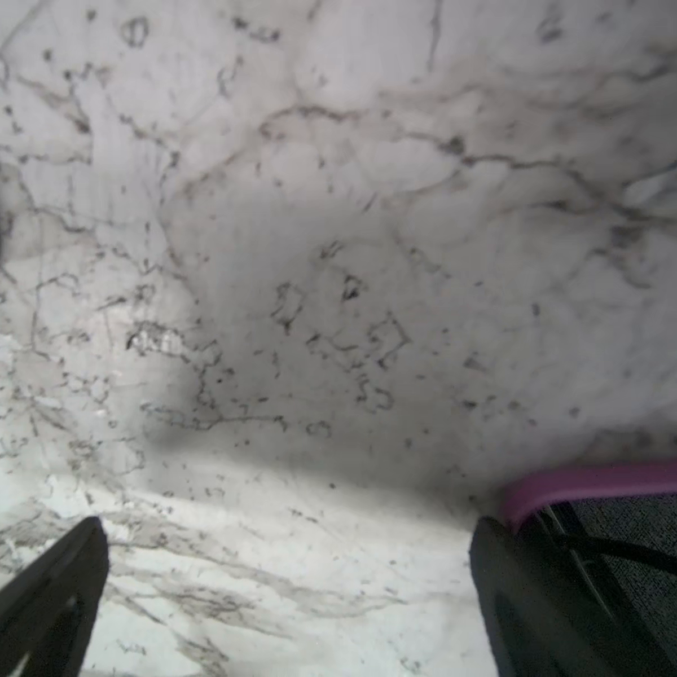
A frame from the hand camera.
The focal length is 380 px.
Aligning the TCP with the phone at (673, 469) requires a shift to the right.
